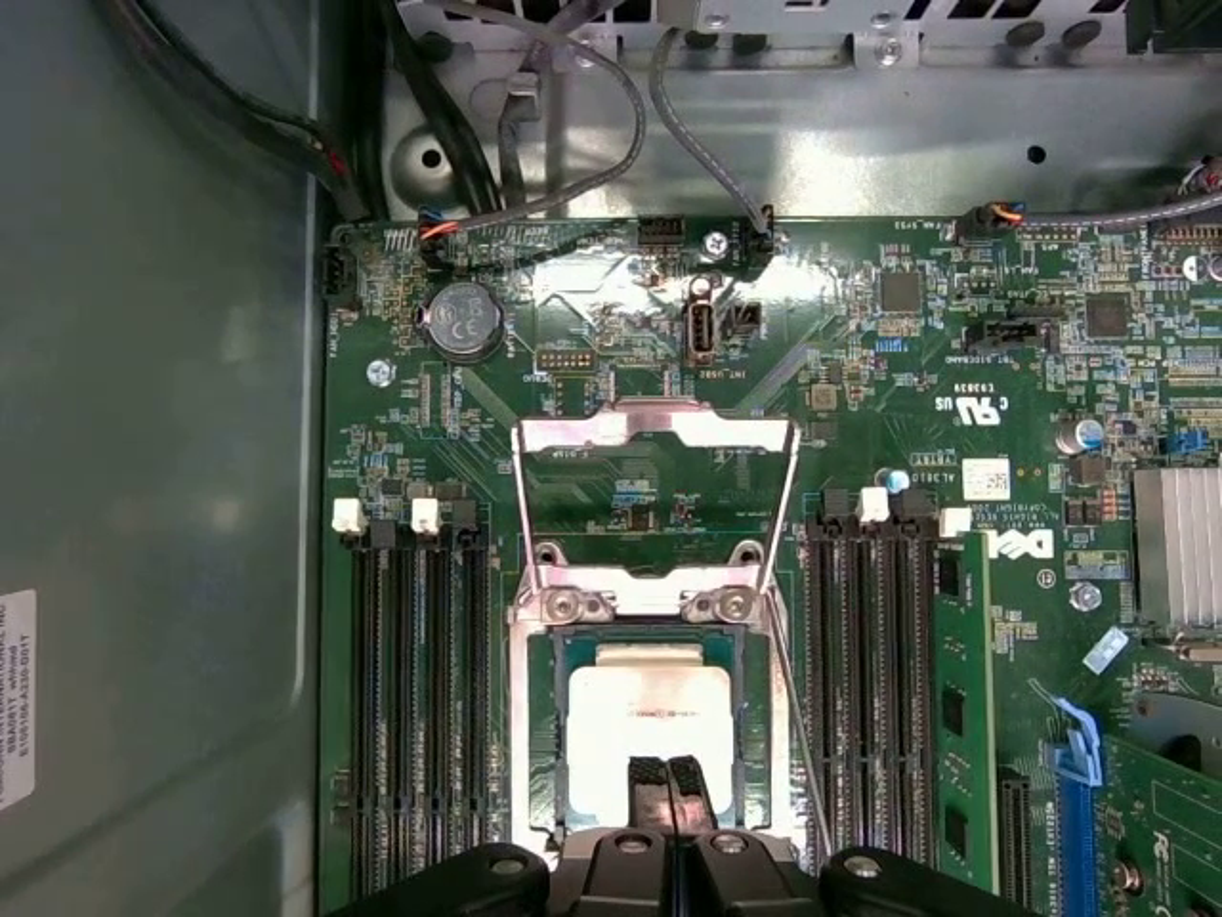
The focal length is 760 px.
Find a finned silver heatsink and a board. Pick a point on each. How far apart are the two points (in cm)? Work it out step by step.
Finned silver heatsink: pixel (1177, 497), depth ≈ 20.0 cm
Board: pixel (930, 358), depth ≈ 21.3 cm
Offset in the image plane ≈ 7.2 cm
Depth offset = 21.3 - 20.0 = 1.3 cm
Total distance = √(offset in the image plane² + depth offset²) = √(7.2² + 1.3²) = 7.3 cm
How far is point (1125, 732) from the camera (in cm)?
18.7
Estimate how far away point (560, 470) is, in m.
0.21
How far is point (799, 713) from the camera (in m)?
0.20
